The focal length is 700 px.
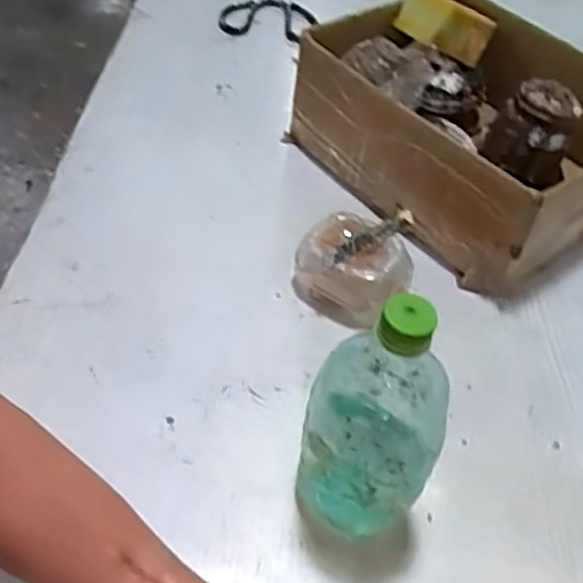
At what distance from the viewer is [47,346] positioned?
592 millimetres

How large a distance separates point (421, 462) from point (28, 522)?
0.756ft

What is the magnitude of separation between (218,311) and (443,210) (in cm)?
23.1

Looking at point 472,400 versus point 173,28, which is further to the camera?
point 173,28

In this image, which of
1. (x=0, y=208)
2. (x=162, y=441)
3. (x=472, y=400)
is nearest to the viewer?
(x=162, y=441)

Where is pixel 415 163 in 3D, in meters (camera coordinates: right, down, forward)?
(0.117, -0.121, 0.664)

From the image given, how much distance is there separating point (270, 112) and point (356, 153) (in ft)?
0.57

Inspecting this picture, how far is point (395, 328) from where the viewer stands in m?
0.38

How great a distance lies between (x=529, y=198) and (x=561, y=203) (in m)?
0.05

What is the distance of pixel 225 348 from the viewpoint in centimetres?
60.8

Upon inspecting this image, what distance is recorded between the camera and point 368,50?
786 millimetres

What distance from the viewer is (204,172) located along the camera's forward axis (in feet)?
2.63

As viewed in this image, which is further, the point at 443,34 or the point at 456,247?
the point at 443,34

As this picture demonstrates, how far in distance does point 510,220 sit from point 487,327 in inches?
4.03

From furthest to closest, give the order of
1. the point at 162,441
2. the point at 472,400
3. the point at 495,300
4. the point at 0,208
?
the point at 0,208 → the point at 495,300 → the point at 472,400 → the point at 162,441

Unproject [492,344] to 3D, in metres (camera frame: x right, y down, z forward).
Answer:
(0.179, 0.047, 0.631)

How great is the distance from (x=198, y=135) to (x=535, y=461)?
20.74 inches

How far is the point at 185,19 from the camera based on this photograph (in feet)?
3.35

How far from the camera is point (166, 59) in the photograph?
948mm

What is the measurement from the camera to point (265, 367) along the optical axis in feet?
1.95

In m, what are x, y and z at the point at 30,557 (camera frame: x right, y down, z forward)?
(-0.137, 0.139, 0.368)

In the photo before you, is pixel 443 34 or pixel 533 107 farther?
pixel 443 34

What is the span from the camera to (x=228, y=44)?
38.37 inches
